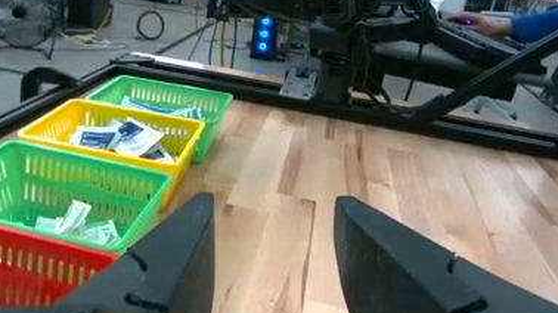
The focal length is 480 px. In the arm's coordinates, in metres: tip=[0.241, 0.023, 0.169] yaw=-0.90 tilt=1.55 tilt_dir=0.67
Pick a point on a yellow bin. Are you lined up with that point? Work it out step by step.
Yellow bin: pixel (78, 112)
Spot straight below the gripper: below the picture
Offset right in the picture: about -0.157 m
Offset up in the picture: about 0.370 m
Picture right, in the arm's axes = (cos(yaw), sin(yaw)) = (cos(-0.90), sin(-0.90)) = (0.622, -0.783)
Picture up, in the arm's axes = (-sin(yaw), cos(yaw)) = (0.783, 0.622)
Move = offset right * picture right + offset up * picture up = -0.157 * (0.622, -0.783) + 0.370 * (0.783, 0.622) = (0.192, 0.353) m
New position = tip + move = (0.241, 0.023) + (0.192, 0.353) = (0.433, 0.376) m
Distance to move = sqrt(0.192^2 + 0.353^2) = 0.402 m
Lined up (within 0.02 m)? 0.402 >= 0.02, so no
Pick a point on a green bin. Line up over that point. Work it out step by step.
Green bin: pixel (19, 183)
Spot straight below the gripper: below the picture
Offset right in the picture: about -0.174 m
Offset up in the picture: about 0.262 m
Picture right, in the arm's axes = (cos(yaw), sin(yaw)) = (cos(-0.90), sin(-0.90)) = (0.622, -0.783)
Picture up, in the arm's axes = (-sin(yaw), cos(yaw)) = (0.783, 0.622)
Move = offset right * picture right + offset up * picture up = -0.174 * (0.622, -0.783) + 0.262 * (0.783, 0.622) = (0.097, 0.299) m
New position = tip + move = (0.241, 0.023) + (0.097, 0.299) = (0.338, 0.322) m
Distance to move = sqrt(0.097^2 + 0.299^2) = 0.314 m
Already lined up (within 0.02 m)? 0.314 >= 0.02, so no
